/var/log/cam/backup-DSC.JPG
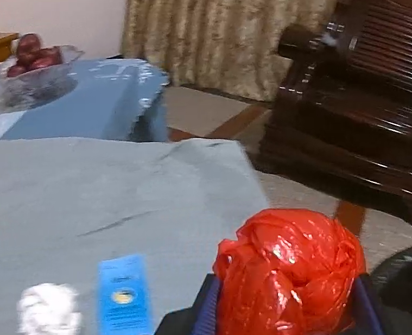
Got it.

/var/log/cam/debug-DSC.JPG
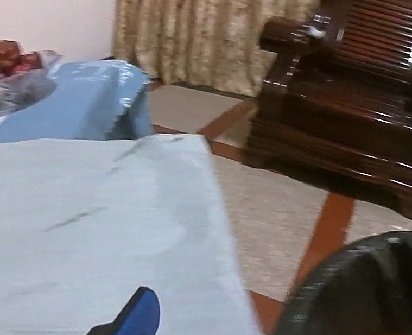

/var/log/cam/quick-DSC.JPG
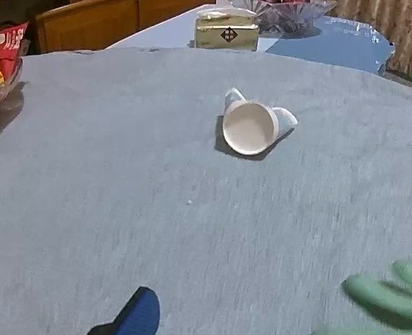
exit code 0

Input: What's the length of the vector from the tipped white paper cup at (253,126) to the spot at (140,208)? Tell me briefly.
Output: Approximately 13 cm.
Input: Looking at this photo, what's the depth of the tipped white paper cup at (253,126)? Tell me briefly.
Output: Looks like 31 cm.
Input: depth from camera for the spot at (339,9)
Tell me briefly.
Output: 219 cm, roughly.
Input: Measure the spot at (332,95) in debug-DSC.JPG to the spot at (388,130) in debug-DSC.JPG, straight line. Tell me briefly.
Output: approx 29 cm
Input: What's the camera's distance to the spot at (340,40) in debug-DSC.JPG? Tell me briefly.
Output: Depth: 156 cm.
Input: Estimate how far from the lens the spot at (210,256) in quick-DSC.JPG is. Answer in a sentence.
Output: Its depth is about 23 cm.
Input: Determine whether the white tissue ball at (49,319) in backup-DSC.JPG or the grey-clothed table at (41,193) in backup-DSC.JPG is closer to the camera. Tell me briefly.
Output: Looks like the white tissue ball.
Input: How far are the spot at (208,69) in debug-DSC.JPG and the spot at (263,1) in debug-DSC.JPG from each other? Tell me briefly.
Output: approx 60 cm
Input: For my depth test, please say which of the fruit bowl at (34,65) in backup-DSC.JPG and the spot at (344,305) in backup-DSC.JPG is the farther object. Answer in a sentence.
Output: The fruit bowl at (34,65) in backup-DSC.JPG is more distant.
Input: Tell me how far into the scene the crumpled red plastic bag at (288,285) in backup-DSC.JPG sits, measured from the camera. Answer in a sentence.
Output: The depth is 10 cm.
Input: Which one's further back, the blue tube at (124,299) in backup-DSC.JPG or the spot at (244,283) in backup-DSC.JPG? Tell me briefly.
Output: Farther: the blue tube at (124,299) in backup-DSC.JPG
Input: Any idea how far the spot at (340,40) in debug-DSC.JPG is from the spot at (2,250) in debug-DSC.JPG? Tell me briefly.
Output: About 171 cm apart.
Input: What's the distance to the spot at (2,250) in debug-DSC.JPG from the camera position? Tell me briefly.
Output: Close to 34 cm.
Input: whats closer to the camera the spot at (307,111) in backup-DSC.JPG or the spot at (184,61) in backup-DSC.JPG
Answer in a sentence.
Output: The nearer one is the spot at (307,111) in backup-DSC.JPG.
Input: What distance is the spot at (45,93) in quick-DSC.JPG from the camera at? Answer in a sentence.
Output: The camera is 52 cm from the spot at (45,93) in quick-DSC.JPG.
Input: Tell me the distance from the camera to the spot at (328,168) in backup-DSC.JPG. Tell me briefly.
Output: 127 cm from the camera.
